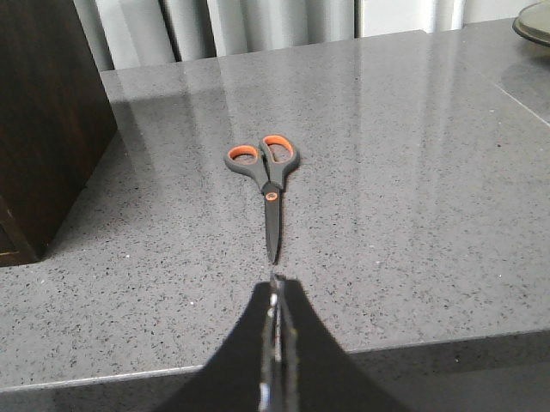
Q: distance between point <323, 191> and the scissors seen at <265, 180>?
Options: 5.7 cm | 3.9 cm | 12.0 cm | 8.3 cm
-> 5.7 cm
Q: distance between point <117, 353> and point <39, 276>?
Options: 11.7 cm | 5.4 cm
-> 11.7 cm
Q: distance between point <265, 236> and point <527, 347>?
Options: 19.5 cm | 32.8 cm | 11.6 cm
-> 19.5 cm
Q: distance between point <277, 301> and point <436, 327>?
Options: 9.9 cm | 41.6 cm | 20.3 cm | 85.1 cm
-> 20.3 cm
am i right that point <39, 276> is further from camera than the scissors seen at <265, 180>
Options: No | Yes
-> No
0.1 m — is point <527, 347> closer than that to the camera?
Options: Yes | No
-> No
